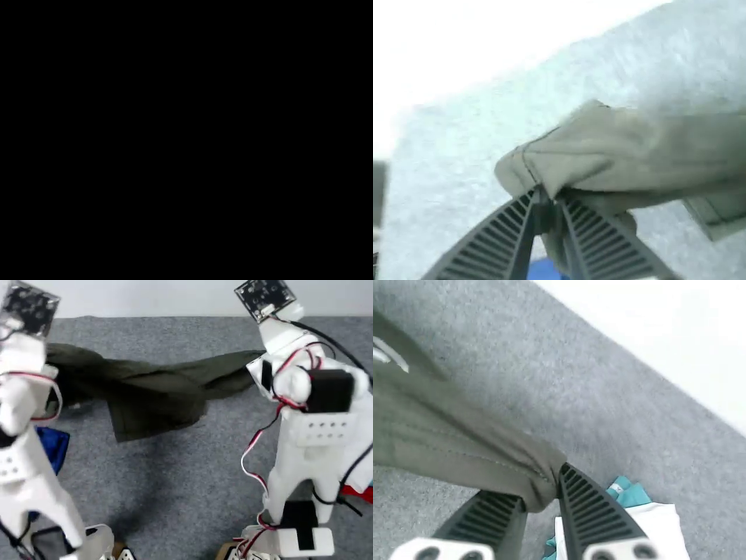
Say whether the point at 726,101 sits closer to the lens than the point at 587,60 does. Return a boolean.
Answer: True
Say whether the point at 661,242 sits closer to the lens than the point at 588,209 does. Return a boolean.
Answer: False
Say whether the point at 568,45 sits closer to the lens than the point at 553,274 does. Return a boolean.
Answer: False
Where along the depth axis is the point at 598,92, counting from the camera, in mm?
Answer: It's 446 millimeters away.
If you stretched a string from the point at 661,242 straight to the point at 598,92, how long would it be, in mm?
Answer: Just about 215 millimeters.
